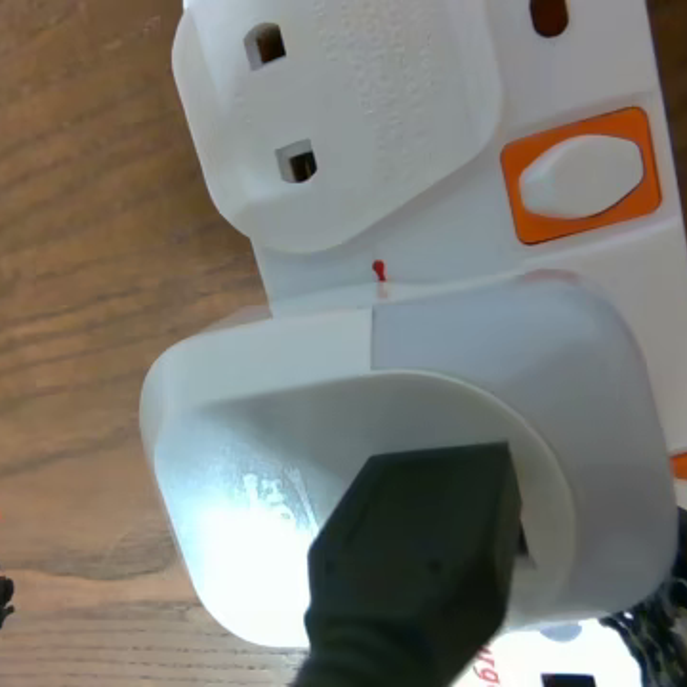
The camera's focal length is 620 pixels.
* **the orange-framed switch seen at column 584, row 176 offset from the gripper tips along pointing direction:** 0.019 metres
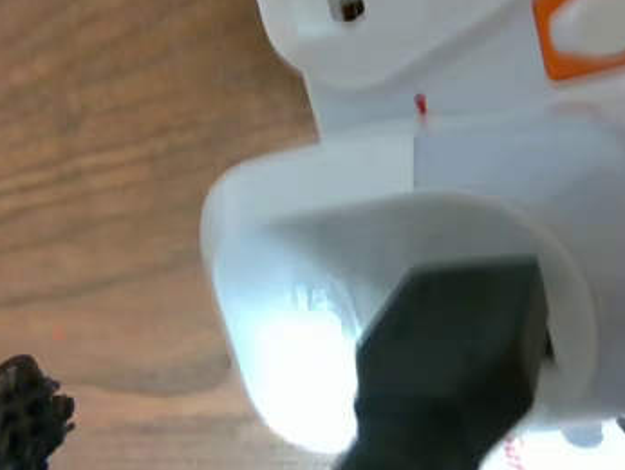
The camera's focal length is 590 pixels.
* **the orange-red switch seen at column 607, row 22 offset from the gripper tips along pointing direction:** 0.022 metres
